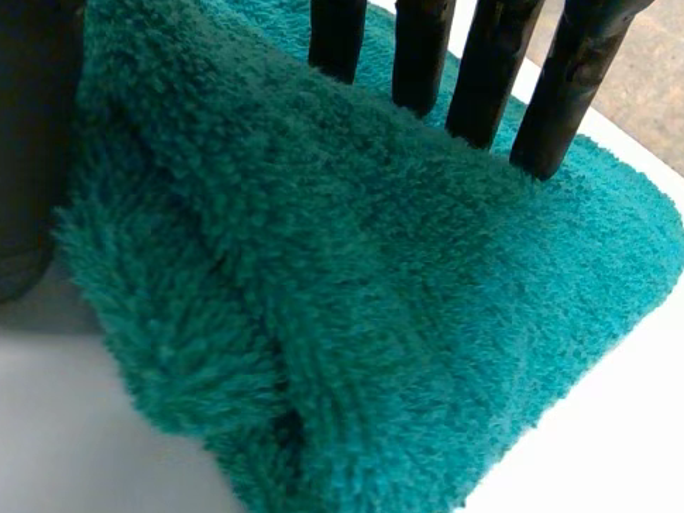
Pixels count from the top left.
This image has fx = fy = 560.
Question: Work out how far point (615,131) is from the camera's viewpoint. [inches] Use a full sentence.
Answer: The depth of point (615,131) is 27.4 in.

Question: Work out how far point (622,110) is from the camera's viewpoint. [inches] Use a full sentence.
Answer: The depth of point (622,110) is 28.7 in.

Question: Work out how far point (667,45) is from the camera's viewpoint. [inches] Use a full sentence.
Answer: The depth of point (667,45) is 27.2 in.

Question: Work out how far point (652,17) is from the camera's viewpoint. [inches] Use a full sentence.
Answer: The depth of point (652,17) is 27.8 in.

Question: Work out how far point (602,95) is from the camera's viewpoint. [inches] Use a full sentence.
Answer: The depth of point (602,95) is 29.5 in.

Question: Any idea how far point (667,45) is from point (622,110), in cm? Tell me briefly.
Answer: Straight-line distance, point (667,45) to point (622,110): 8.8 cm.

